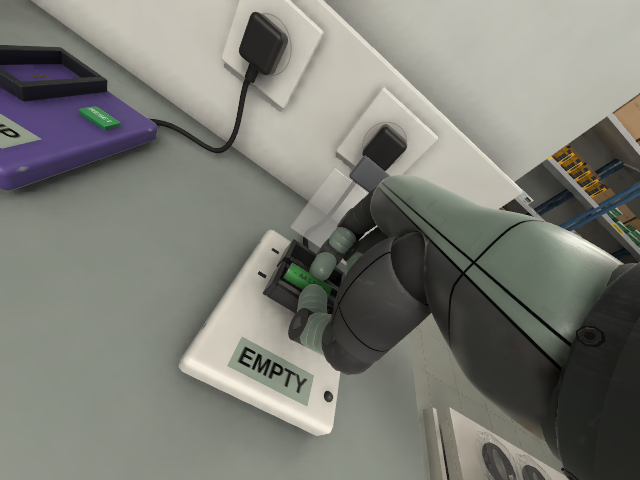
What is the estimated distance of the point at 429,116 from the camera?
264 mm

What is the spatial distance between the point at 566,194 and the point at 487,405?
268.4 cm

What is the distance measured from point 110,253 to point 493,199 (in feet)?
1.290

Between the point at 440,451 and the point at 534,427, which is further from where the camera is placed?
the point at 440,451

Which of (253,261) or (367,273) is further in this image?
(253,261)

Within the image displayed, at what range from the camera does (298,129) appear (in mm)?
300

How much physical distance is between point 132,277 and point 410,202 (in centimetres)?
18.8

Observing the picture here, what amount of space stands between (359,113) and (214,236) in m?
0.208

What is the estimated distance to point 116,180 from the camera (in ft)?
0.676

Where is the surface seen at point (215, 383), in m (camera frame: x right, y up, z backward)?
(-0.063, -0.087, -0.145)

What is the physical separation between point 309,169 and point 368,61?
13.5cm

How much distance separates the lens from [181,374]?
0.152 metres

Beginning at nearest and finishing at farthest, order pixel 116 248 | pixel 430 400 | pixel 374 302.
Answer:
1. pixel 374 302
2. pixel 116 248
3. pixel 430 400

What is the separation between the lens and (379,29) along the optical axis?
275mm

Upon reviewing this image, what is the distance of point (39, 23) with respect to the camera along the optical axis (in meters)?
0.266

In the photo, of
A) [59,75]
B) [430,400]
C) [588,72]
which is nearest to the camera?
[59,75]

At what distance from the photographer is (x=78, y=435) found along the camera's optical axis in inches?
4.56

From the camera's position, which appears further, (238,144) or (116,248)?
(238,144)

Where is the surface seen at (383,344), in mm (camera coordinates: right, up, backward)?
(26, -44, -100)

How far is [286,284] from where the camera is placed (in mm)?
211

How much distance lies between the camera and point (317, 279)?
0.190m

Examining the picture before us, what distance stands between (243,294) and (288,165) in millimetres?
207

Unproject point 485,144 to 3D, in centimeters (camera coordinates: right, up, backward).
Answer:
(22.0, 12.7, -32.0)
